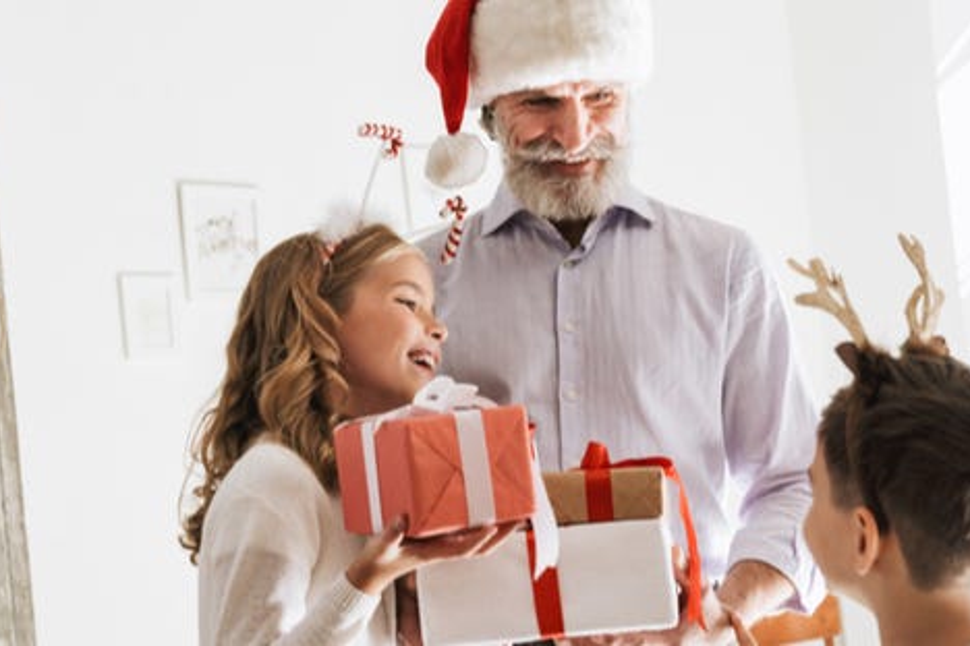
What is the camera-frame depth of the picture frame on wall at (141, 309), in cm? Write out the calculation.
Edge pixels: (145, 271), (146, 357)
Actual span across the view ≈ 17.4 cm
Apparent span = √((146 − 145)² + (357 − 271)²) = 86 px
Focal length ≈ 1750 px
Distance = focal length × actual span / apparent span = 1750 × 17.4 / 86 = 354.1 cm
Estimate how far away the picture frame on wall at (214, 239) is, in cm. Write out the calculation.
Edge pixels: (217, 180), (217, 295)
Actual span across the view ≈ 24.0 cm
Apparent span = 295 − 180 = 115 px
Distance = focal length × actual span / apparent span = 1750 × 24.0 / 115 = 365.2 cm
